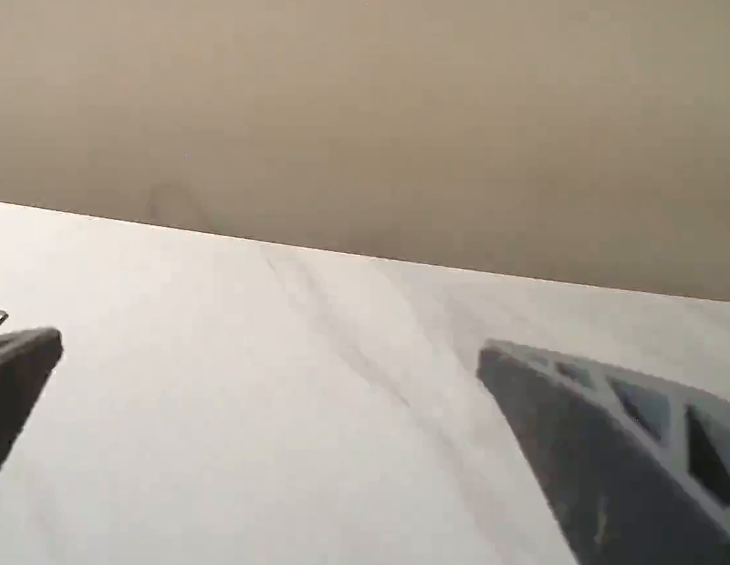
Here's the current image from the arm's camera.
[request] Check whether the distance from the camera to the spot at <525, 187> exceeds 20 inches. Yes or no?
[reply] yes
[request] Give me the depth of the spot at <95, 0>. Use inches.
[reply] 39.3 inches
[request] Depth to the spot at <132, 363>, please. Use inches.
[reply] 26.6 inches
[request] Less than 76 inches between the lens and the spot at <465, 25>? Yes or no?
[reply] yes
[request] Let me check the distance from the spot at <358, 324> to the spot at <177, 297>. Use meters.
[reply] 0.230 meters
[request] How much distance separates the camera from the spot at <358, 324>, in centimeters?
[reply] 80.3 centimeters
